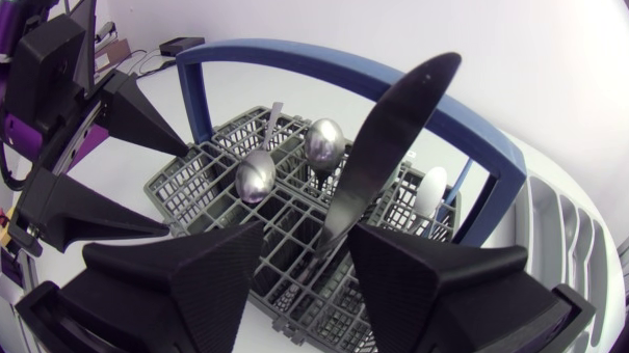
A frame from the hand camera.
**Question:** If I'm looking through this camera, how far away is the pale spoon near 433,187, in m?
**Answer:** 0.139 m

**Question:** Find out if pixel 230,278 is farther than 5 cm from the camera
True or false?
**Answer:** true

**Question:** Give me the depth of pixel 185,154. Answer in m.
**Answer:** 0.167 m

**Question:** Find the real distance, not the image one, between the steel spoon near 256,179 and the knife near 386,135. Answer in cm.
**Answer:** 10.8 cm

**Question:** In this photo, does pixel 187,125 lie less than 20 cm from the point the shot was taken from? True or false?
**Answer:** false

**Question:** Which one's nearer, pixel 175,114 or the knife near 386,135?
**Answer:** the knife near 386,135

